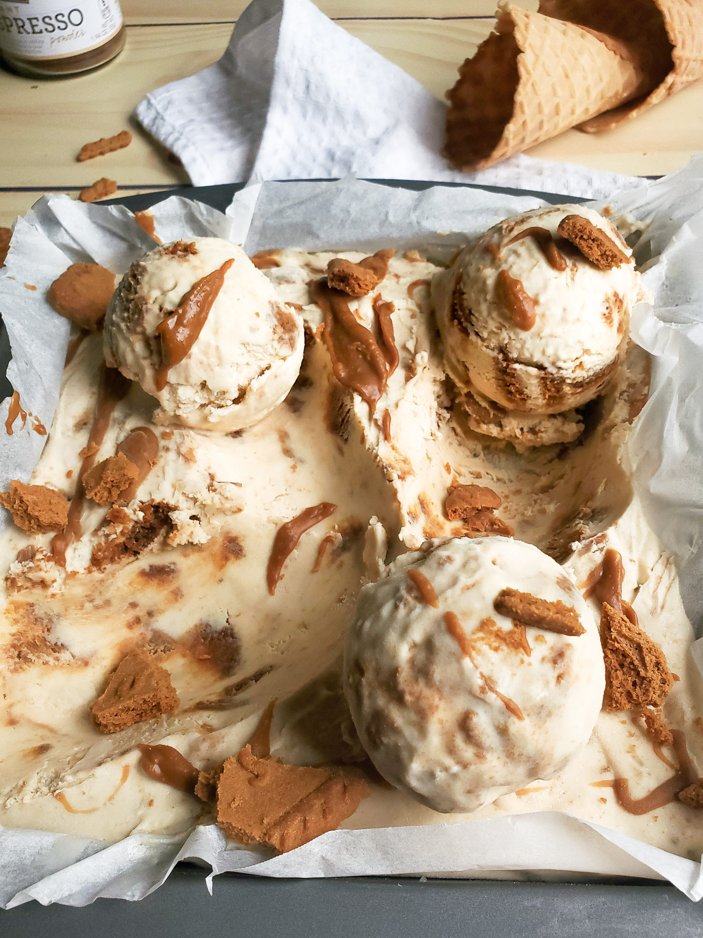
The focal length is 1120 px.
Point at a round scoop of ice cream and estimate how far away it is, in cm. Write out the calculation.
Pixel: (471, 672)
Opposite edges: (434, 809), (509, 538)
Size in pixels = sqrt((509 - 434)^2 + (809 - 538)^2) = 281 px
Actual size ≈ 5.6 cm
Distance from the camera = focal length * actual size / size in pixels = 1120 * 5.6 / 281 = 22.3 cm
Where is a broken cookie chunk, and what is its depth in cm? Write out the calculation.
Pixel: (281, 801)
Opposite edges: (203, 791), (358, 803)
Size in pixels = sqrt((358 - 203)^2 + (803 - 791)^2) = 155 px
Actual size ≈ 3.3 cm
Distance from the camera = focal length * actual size / size in pixels = 1120 * 3.3 / 155 = 23.8 cm
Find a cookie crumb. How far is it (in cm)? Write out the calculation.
Pixel: (632, 664)
Opposite edges: (606, 602), (647, 705)
Size in pixels = sqrt((647 - 606)^2 + (705 - 602)^2) = 111 px
Actual size ≈ 2.5 cm
Distance from the camera = focal length * actual size / size in pixels = 1120 * 2.5 / 111 = 25.2 cm
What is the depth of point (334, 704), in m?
0.255
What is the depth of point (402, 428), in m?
0.280
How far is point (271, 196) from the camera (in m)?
0.323
